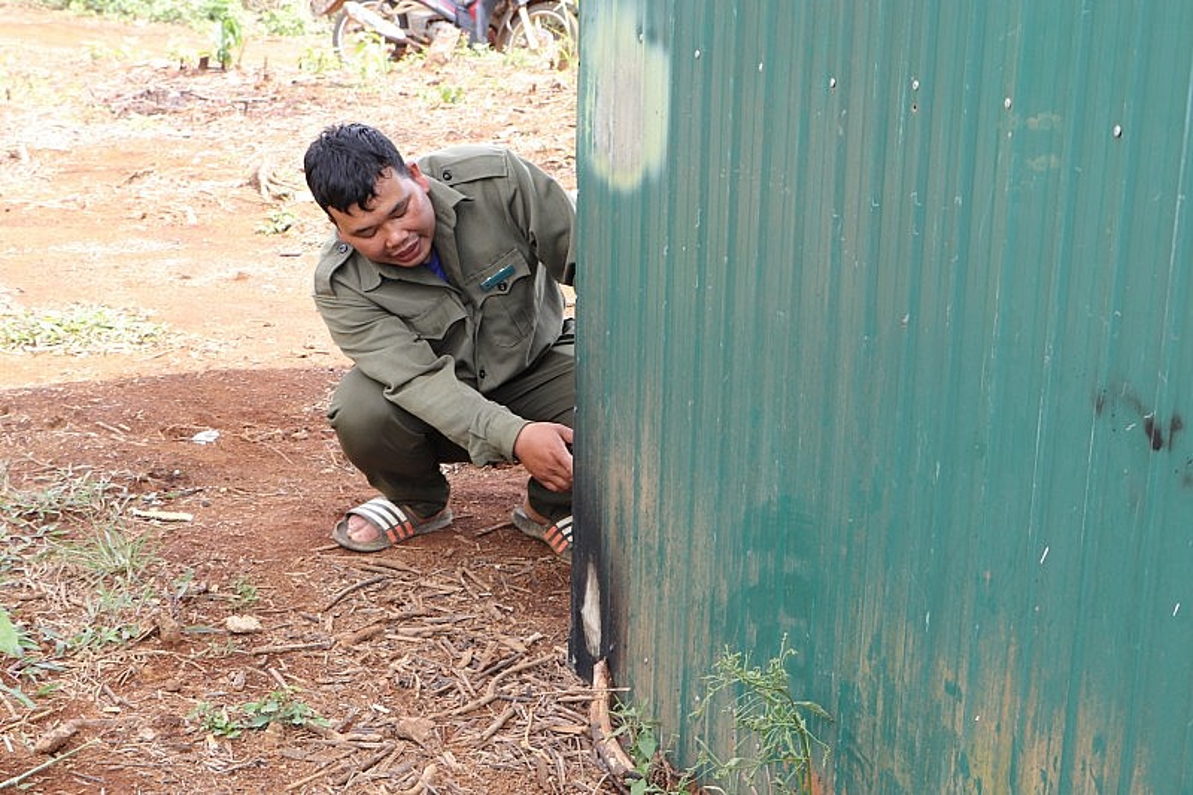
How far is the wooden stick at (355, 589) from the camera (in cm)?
347.3
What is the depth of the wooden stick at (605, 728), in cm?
282.6
